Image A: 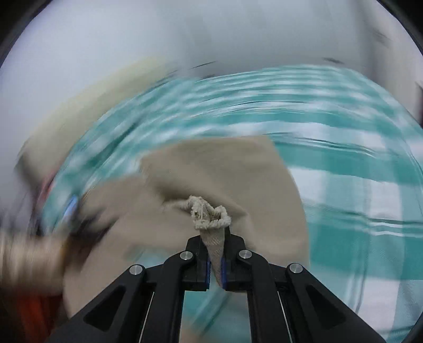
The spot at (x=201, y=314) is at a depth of 0.156 m.
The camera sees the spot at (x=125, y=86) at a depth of 1.119 m.
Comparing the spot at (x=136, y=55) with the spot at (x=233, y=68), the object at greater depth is the spot at (x=233, y=68).
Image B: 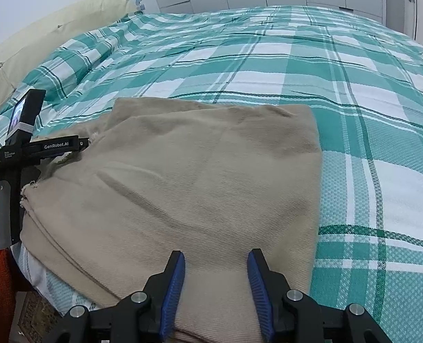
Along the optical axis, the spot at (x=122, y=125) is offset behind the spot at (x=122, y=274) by 0.119 m.
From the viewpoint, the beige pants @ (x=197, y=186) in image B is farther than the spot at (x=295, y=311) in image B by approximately 0.090 m.
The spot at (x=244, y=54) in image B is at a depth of 0.376 m.
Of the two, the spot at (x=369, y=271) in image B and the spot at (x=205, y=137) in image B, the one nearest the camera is the spot at (x=369, y=271) in image B.
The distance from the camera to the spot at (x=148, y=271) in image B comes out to 0.112 m.
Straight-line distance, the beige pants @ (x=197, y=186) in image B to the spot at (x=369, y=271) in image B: 0.126 m.
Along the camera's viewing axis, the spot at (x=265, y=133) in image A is 0.364 m out.
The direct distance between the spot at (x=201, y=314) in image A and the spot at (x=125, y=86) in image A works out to 1.616 m.
